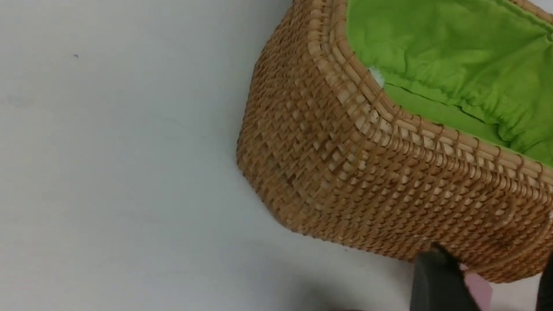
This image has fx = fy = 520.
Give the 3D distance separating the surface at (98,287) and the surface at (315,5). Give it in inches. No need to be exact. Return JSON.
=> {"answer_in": 8}
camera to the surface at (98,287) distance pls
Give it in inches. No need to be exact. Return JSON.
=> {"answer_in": 11}
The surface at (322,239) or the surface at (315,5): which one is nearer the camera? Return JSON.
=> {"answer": "surface at (315,5)"}
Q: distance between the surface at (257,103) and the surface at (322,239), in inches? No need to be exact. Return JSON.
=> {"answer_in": 4}
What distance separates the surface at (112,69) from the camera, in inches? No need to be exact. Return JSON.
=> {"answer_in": 14}
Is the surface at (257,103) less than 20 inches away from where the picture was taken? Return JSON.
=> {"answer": true}
